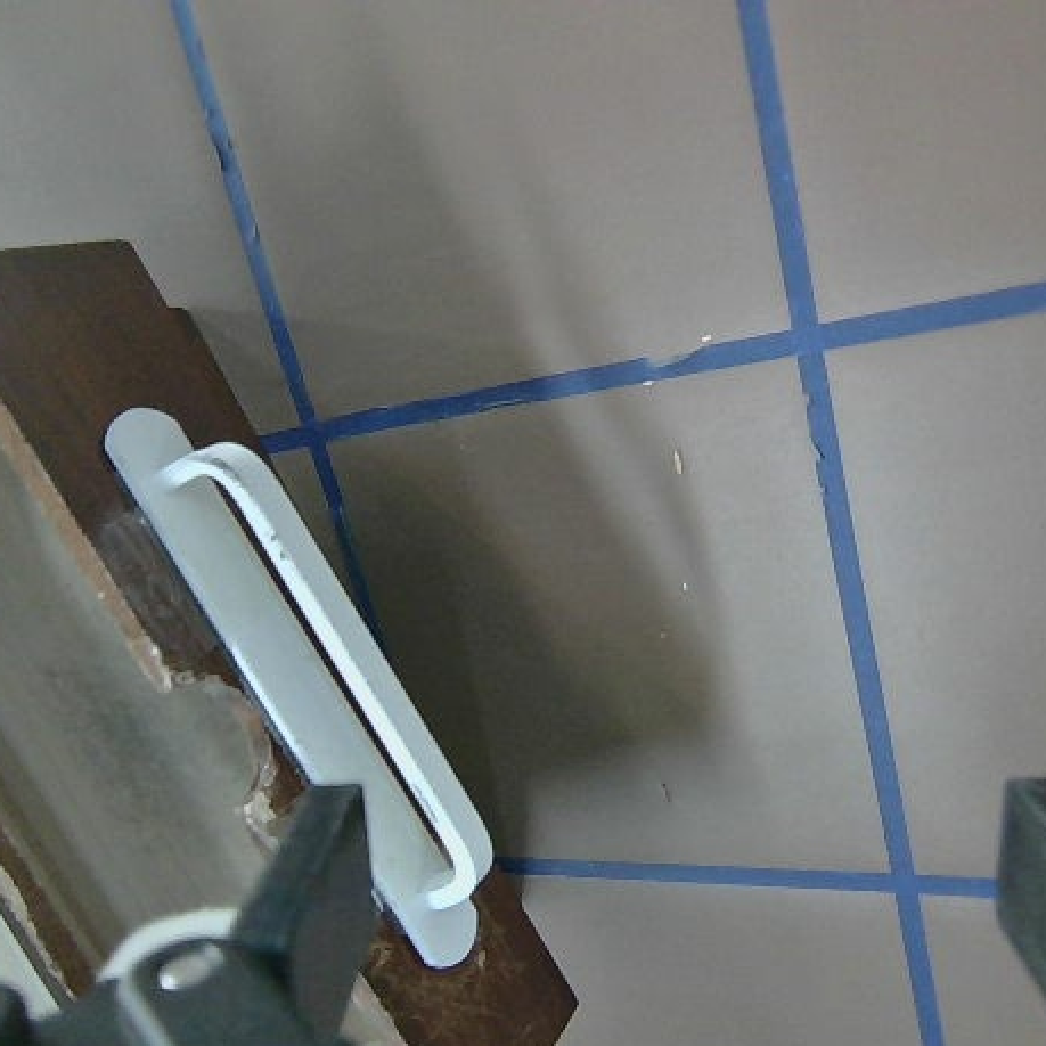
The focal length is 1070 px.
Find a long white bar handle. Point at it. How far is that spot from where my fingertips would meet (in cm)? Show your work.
Where the fingertips would meet: pixel (682, 801), depth: about 15.9 cm
Long white bar handle: pixel (422, 887), depth: about 34.4 cm
Ahead = object depth - fingertip depth = 34.4 - 15.9 = 18.5 cm
Right of the fingertips: about -7.1 cm
Down from the fingertips: about 7.3 cm
Total distance = sqrt(ahead^2 + right^2 + down^2) = sqrt(18.5^2 + (-7.1)^2 + 7.3^2) = 21.1 cm
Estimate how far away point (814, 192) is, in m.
0.366
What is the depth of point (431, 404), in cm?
46.0
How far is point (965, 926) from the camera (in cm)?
44.6
